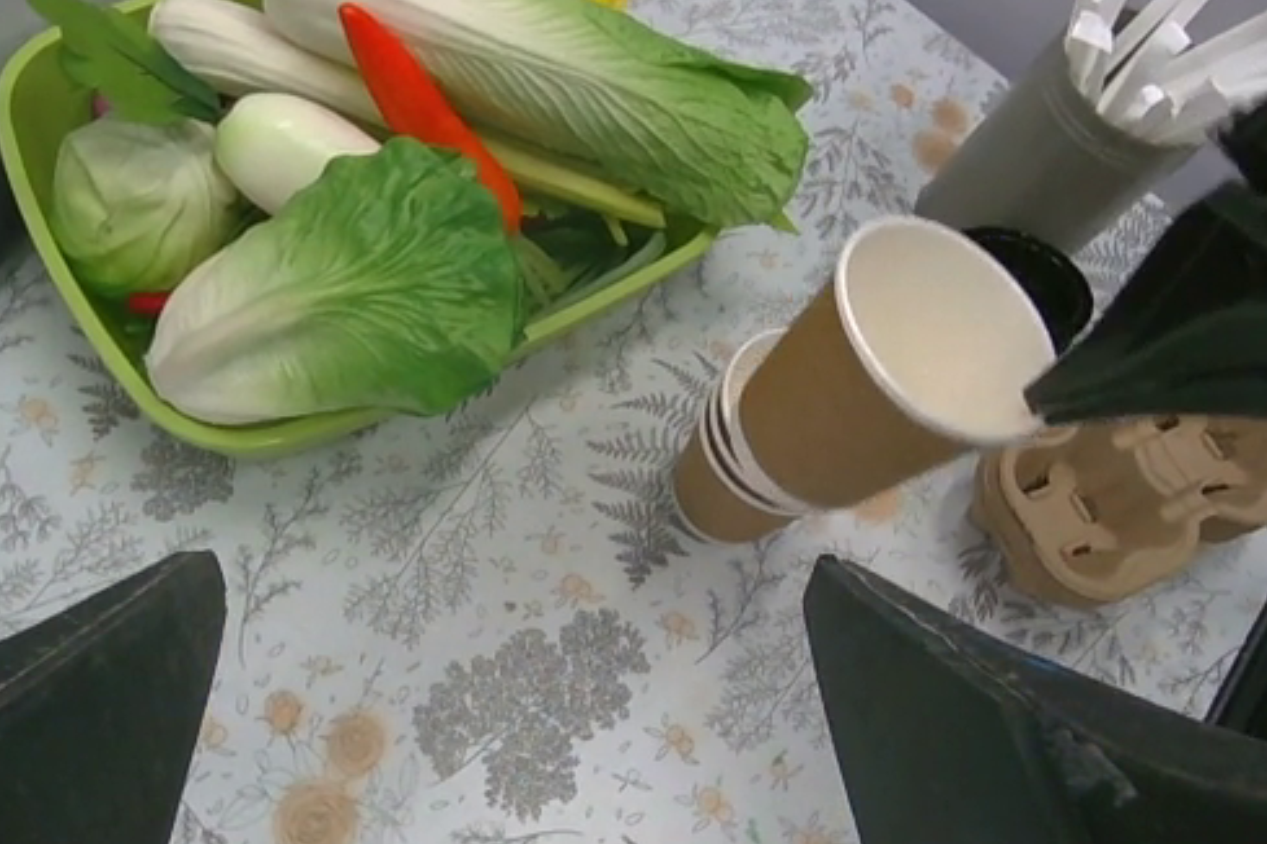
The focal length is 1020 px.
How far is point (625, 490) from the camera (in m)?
0.58
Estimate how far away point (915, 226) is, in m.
0.35
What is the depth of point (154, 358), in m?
0.46
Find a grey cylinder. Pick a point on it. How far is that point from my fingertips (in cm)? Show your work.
Where the fingertips would meet: pixel (514, 580), depth ≈ 14.9 cm
Grey cylinder: pixel (1042, 169), depth ≈ 59.3 cm
Ahead = object depth - fingertip depth = 59.3 - 14.9 = 44.4 cm
Right of the fingertips ≈ 30.7 cm
Down from the fingertips ≈ -18.7 cm
Distance = √(ahead² + right² + down²) = √(44.4² + 30.7² + (-18.7)²) = 57.1 cm
